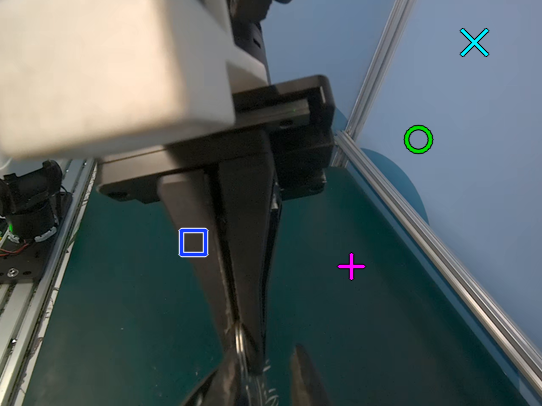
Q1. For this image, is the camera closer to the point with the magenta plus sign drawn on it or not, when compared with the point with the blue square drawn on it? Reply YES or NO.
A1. NO

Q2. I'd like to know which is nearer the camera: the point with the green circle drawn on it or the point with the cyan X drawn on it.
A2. the point with the cyan X drawn on it

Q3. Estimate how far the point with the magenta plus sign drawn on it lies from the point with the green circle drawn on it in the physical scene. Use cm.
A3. about 33.7cm

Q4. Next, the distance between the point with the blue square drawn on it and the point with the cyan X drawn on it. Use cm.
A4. about 70.5cm

